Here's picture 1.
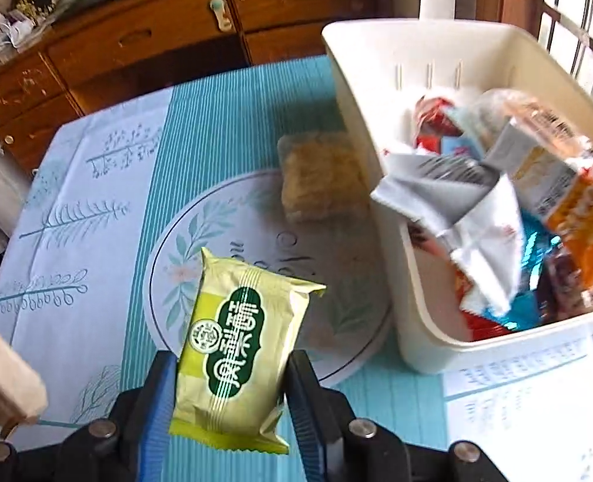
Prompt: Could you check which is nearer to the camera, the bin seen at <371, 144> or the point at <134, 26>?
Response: the bin seen at <371, 144>

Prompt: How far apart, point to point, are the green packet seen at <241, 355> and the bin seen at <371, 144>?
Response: 0.16 m

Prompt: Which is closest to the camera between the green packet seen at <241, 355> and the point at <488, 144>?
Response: the green packet seen at <241, 355>

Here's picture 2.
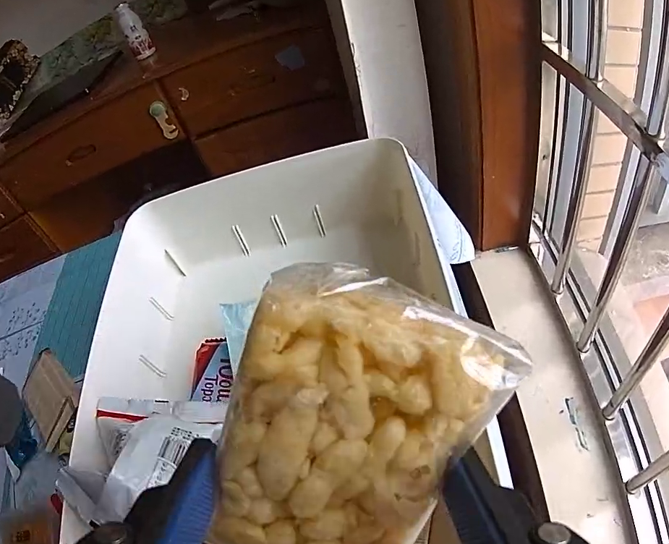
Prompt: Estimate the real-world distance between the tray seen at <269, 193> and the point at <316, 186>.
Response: 0.04 m

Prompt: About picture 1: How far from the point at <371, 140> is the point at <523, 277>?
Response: 0.12 m

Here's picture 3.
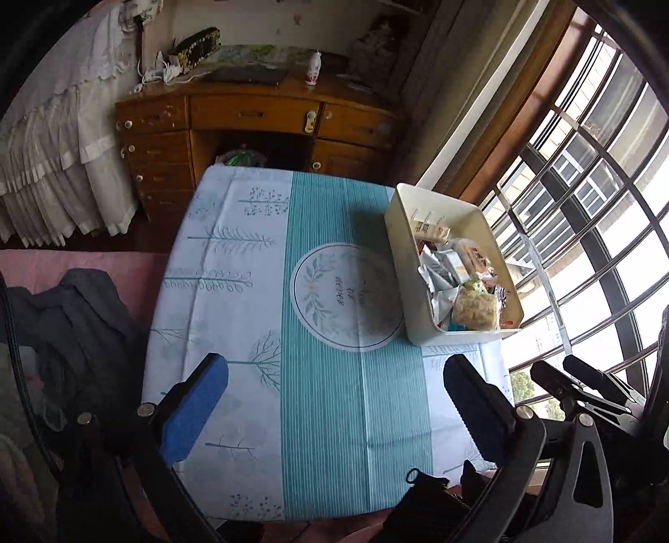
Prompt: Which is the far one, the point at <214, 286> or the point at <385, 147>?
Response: the point at <385, 147>

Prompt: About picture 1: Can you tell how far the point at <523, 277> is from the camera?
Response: 0.18 m

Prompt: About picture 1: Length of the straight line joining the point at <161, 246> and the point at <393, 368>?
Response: 0.22 m

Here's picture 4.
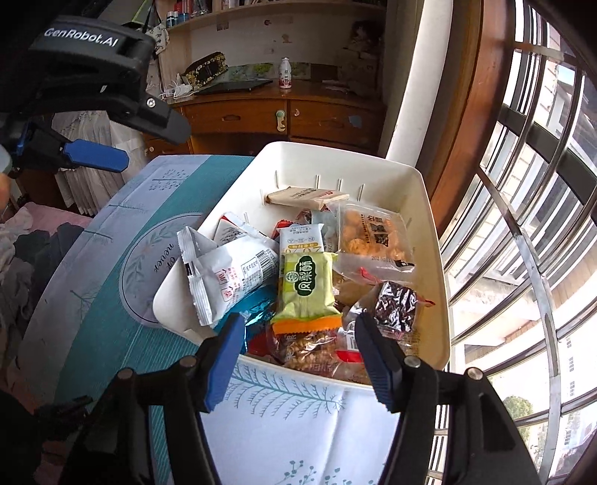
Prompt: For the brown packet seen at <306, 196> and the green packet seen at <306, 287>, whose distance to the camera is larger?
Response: the brown packet

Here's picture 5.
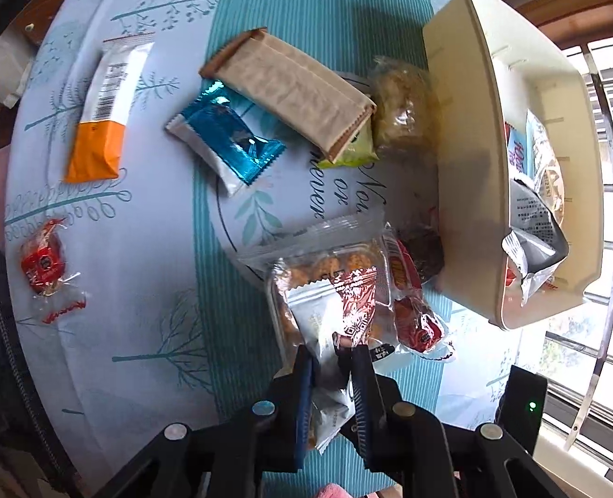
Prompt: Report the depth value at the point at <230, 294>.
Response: 0.21 m

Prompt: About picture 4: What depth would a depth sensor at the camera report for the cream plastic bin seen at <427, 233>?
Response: 0.25 m

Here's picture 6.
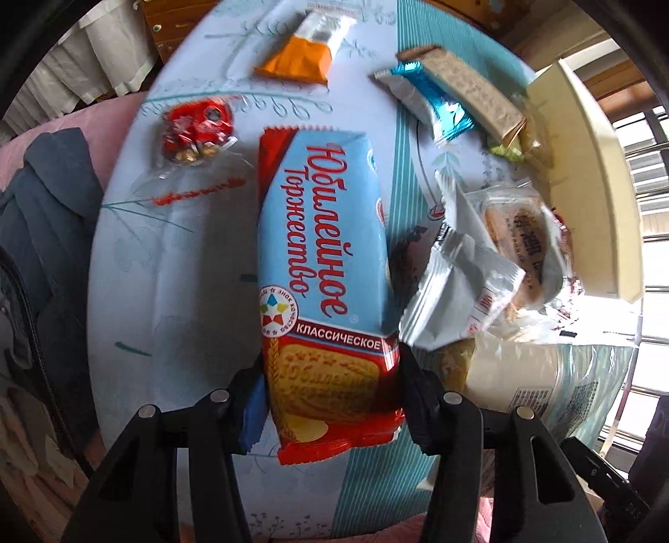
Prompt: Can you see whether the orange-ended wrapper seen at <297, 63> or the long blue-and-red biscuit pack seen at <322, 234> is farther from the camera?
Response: the orange-ended wrapper

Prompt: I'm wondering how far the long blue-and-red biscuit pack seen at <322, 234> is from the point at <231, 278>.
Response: 0.07 m

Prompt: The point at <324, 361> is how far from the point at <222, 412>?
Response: 0.04 m

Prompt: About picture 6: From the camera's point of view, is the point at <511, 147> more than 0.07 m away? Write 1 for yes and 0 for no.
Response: 1

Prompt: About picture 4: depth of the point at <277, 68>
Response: 0.98 m

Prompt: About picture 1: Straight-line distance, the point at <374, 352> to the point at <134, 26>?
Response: 0.86 m

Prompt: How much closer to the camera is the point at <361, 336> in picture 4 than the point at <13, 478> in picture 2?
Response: 0.22 m

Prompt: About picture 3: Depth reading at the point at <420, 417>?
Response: 0.35 m

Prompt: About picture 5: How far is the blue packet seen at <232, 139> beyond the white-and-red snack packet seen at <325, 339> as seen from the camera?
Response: 0.06 m

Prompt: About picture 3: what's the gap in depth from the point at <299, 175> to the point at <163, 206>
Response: 0.49 m

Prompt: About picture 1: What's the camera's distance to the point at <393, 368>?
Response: 0.22 m

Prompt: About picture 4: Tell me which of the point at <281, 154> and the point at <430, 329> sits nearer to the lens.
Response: the point at <430, 329>

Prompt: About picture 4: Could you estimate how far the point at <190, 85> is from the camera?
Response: 0.88 m

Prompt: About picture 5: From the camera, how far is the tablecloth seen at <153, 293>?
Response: 0.19 m

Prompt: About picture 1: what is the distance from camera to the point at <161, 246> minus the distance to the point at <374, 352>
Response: 0.07 m

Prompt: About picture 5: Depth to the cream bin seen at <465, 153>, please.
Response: 0.19 m

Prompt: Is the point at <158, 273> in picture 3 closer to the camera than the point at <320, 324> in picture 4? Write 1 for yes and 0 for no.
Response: 0

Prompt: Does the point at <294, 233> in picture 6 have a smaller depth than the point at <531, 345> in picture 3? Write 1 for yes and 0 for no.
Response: 1

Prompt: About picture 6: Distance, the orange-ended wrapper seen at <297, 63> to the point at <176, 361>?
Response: 0.22 m

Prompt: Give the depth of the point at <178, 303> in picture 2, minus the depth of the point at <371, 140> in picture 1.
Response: 0.18 m

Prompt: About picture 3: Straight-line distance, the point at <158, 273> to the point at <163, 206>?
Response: 0.82 m

